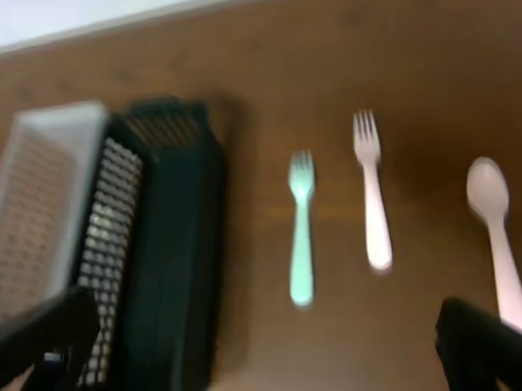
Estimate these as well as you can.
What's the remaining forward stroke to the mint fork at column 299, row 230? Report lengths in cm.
25.0 cm
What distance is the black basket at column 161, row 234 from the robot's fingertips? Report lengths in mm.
337 mm
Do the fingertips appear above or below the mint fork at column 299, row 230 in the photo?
below
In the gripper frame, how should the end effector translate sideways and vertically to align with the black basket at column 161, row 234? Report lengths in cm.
left by 11.8 cm; down by 14.8 cm
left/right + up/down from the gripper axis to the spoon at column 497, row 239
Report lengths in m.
right by 0.203 m; down by 0.101 m
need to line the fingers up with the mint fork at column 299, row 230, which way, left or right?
right
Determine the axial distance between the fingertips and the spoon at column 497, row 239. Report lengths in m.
0.199 m
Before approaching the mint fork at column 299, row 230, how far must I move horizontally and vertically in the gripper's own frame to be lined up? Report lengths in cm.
right by 3.4 cm; down by 12.3 cm
